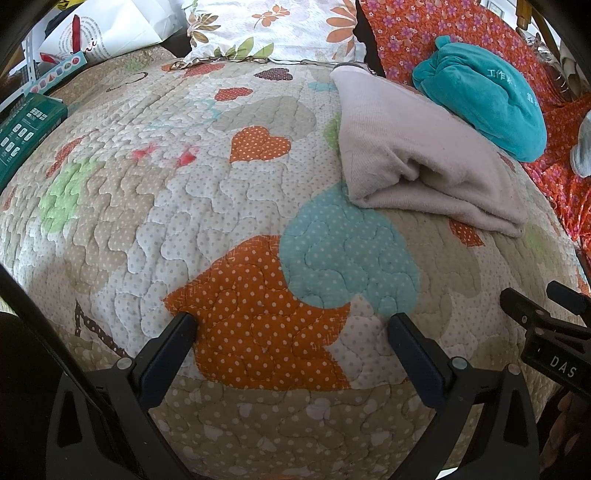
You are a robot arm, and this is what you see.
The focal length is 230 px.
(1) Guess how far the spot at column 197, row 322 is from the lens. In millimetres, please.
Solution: 103 millimetres.
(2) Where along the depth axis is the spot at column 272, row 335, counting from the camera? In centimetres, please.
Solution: 10.3 centimetres.
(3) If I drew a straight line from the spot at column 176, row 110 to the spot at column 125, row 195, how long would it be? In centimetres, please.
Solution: 17.1 centimetres.
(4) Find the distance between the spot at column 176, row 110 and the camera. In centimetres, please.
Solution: 23.0 centimetres.
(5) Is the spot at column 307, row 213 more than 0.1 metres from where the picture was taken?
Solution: Yes.
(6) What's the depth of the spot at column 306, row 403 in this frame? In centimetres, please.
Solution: 9.0 centimetres.
